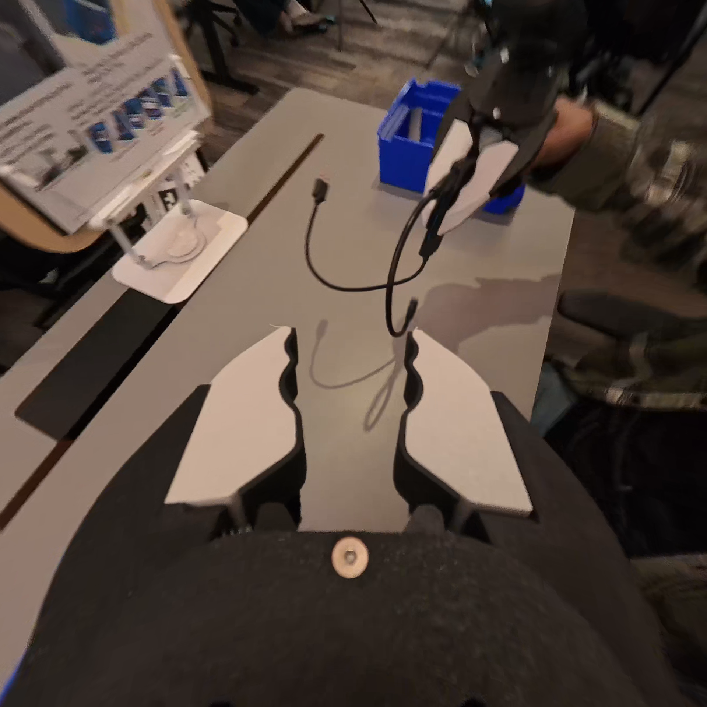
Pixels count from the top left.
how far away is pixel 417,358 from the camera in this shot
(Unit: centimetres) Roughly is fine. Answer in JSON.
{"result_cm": 11}
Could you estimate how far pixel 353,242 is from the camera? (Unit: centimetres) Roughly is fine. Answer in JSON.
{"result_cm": 57}
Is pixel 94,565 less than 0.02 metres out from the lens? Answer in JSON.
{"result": false}
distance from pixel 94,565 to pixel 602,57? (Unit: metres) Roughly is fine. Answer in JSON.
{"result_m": 2.91}
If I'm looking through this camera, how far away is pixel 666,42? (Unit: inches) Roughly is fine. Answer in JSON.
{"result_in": 56}
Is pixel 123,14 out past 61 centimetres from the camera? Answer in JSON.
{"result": false}
